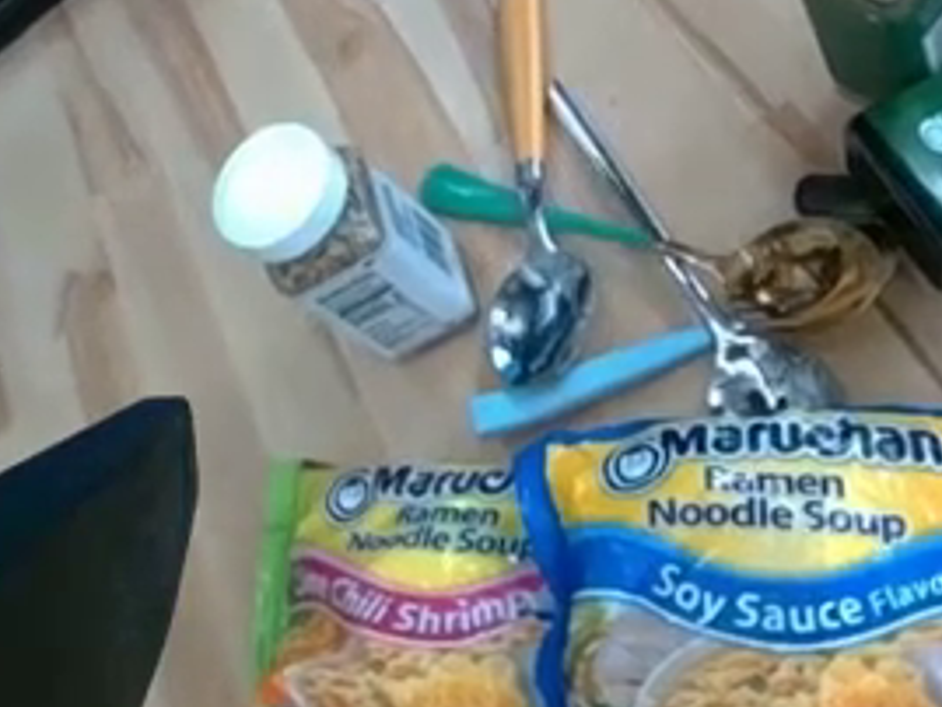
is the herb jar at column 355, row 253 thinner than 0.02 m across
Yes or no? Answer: No.
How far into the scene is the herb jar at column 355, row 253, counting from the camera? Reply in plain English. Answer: Looking through the camera, the herb jar at column 355, row 253 is about 37.3 cm away.
